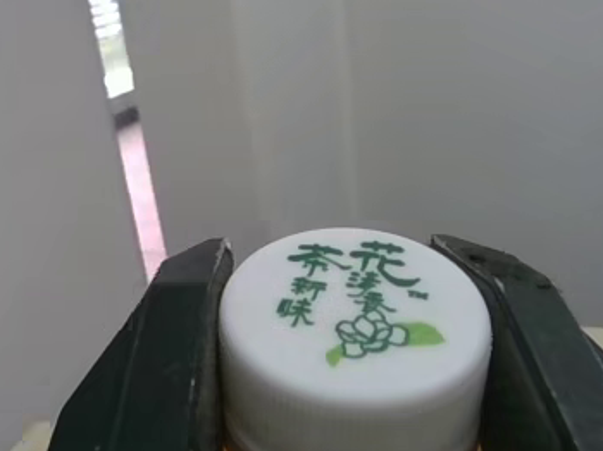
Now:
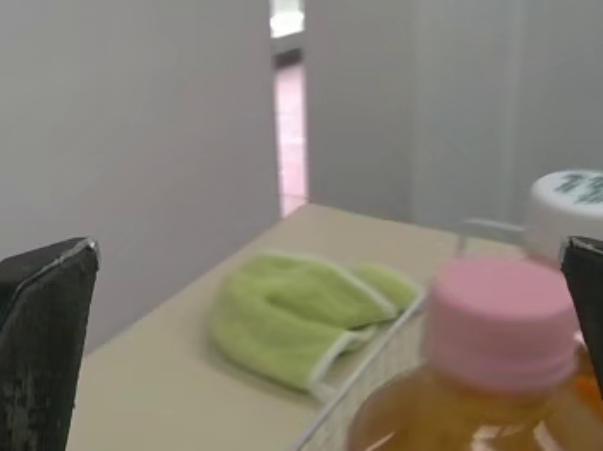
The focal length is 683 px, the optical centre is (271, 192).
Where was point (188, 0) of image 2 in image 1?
[10, 77]
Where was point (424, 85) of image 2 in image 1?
[264, 128]
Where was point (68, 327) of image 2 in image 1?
on the gripper
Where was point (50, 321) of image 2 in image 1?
on the gripper
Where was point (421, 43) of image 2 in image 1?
[255, 89]
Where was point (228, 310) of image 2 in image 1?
hidden
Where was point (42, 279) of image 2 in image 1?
on the gripper
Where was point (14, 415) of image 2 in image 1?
on the gripper
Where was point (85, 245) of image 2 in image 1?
on the gripper
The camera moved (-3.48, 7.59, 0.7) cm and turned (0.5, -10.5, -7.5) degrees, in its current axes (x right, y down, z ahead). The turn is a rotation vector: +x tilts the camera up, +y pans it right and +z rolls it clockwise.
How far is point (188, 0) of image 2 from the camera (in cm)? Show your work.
Same point in image 1: (10, 77)
Lens distortion: small
Without the rotation = (10, 77) rotated by (-0.5, 10.5, 7.5) degrees = (161, 65)
Shift in y = 65 - 0 = 65 px
Pixels from centre = 65 - 192 = -127 px
Depth = (focal length * move down - pixels from centre * move ahead) / shift = (683 * 7.59 - (-127) * 0.7) / 65 = (5183.97 - (-88.9)) / 65 = 5272.87 / 65 = 81.1 cm
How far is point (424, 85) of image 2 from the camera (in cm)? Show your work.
Same point in image 1: (264, 128)
Lens distortion: small
Without the rotation = (264, 128) rotated by (-0.5, 10.5, 7.5) degrees = (398, 141)
Shift in y = 141 - 85 = 56 px
Pixels from centre = 141 - 192 = -51 px
Depth = (focal length * move down - pixels from centre * move ahead) / shift = (683 * 7.59 - (-51) * 0.7) / 56 = (5183.97 - (-35.7)) / 56 = 5219.67 / 56 = 93.2 cm
